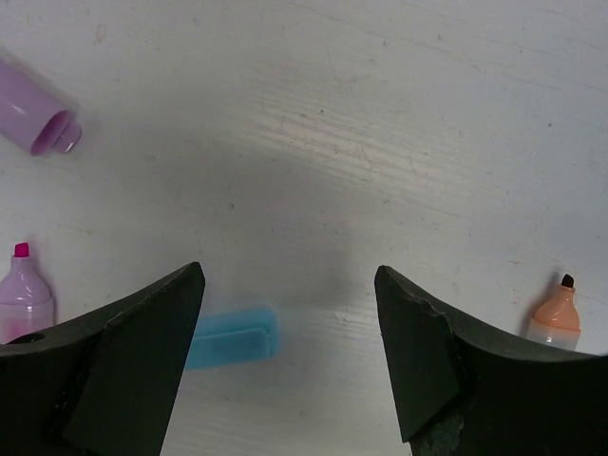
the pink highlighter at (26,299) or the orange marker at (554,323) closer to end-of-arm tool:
the pink highlighter
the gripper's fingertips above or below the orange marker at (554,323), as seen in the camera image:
above
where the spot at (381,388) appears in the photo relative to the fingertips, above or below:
below
